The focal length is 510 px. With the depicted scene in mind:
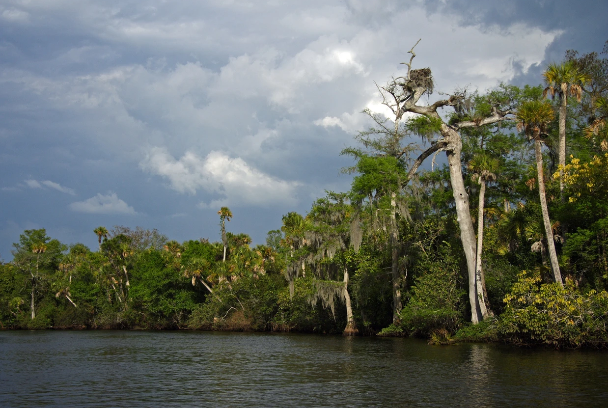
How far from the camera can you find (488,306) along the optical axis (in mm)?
28859

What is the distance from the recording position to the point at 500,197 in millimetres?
33900

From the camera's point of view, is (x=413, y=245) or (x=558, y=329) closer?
(x=558, y=329)

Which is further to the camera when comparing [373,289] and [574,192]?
[373,289]

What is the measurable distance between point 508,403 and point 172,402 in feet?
26.8

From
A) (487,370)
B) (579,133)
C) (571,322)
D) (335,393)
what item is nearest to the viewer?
(335,393)

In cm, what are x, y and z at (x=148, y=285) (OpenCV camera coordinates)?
(-1617, 843, 5314)

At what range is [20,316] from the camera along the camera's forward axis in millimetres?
60679

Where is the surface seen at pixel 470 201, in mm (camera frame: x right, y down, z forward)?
(11103, -195, 34053)

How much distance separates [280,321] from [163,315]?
16.5 m

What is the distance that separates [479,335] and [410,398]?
15.0m

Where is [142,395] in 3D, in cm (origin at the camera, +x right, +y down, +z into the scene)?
(-440, 522, 1394)

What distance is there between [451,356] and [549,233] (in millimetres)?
7093

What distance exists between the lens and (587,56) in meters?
34.7

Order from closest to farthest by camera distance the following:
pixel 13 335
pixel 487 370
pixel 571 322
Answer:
pixel 487 370 → pixel 571 322 → pixel 13 335

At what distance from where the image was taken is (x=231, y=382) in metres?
16.3

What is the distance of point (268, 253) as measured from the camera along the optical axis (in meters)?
52.4

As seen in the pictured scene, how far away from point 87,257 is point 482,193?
53611mm

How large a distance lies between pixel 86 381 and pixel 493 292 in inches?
886

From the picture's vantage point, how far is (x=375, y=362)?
67.5 ft

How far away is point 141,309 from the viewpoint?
186ft

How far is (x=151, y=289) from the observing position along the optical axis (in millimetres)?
52705
